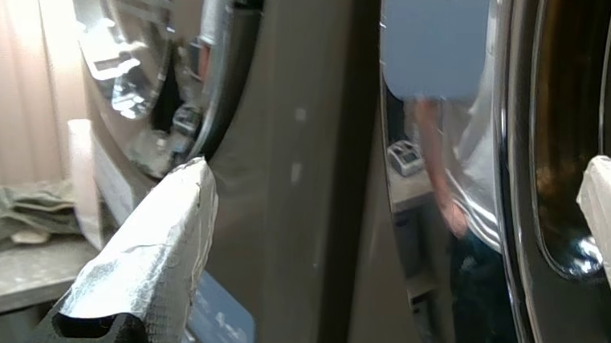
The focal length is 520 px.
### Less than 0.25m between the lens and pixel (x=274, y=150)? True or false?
false

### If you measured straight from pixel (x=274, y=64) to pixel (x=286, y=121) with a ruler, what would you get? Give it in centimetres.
roughly 3.9cm

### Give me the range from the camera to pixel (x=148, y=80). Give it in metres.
roughly 0.586m

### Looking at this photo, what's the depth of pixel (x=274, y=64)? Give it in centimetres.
roughly 36.5cm

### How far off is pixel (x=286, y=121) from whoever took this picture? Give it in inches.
roughly 14.5in

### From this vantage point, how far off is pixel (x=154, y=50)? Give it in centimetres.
roughly 55.2cm

